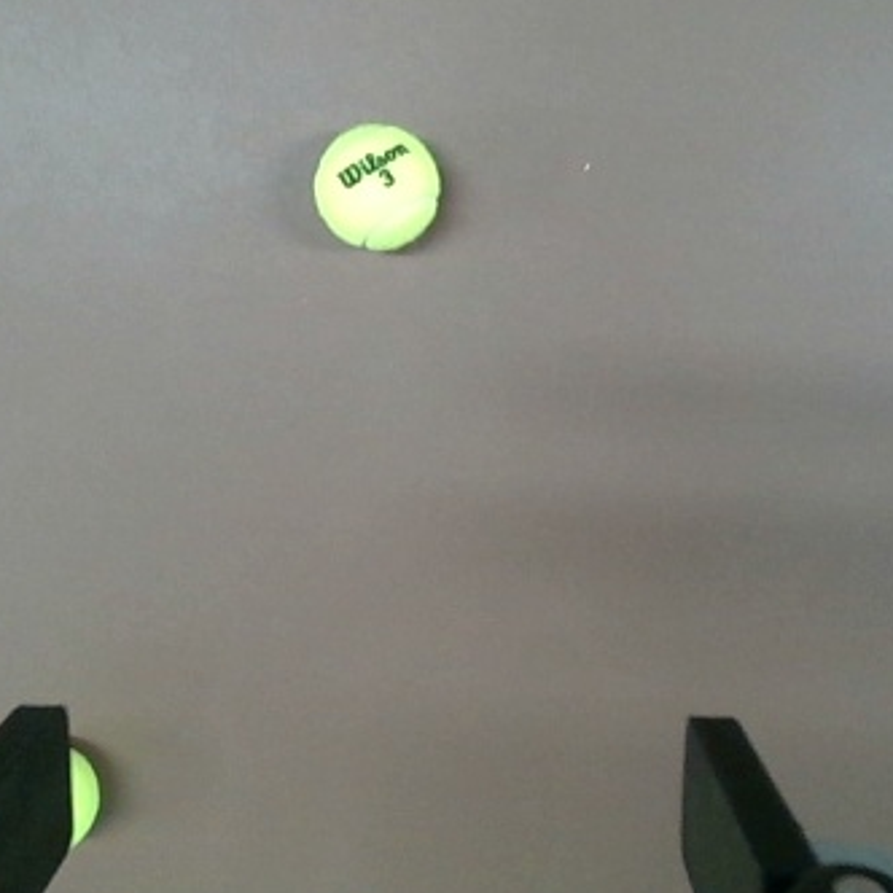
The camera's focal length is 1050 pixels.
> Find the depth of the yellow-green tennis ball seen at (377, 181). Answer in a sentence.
In camera coordinates, the yellow-green tennis ball seen at (377, 181) has a depth of 21.8 inches.
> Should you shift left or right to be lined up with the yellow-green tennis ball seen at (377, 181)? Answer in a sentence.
Relative to the end effector, the yellow-green tennis ball seen at (377, 181) falls on the left.
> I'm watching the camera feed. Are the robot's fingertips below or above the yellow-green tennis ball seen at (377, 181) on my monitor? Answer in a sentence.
In the 2D image, the robot's fingertips are below the yellow-green tennis ball seen at (377, 181).
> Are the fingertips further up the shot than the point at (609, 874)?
Yes.
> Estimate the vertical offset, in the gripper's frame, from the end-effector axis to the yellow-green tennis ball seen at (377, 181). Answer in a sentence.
The vertical component of the yellow-green tennis ball seen at (377, 181)'s offset from the gripper axis, in the wrist image, is 5.2 inches up.
